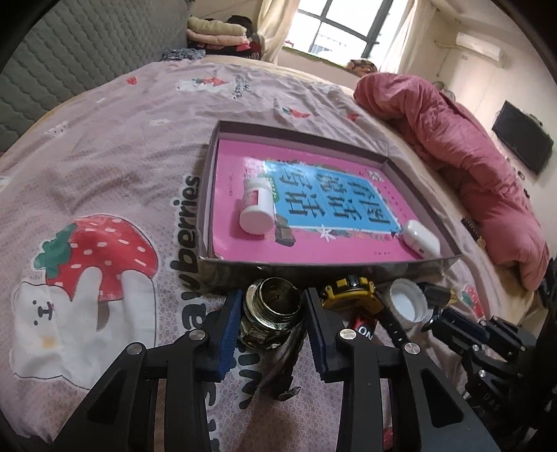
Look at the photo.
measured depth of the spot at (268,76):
63 cm
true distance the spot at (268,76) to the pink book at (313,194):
69 cm
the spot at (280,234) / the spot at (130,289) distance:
13 cm
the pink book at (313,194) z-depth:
24 cm
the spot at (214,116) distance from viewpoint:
32 cm
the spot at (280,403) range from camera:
11 cm
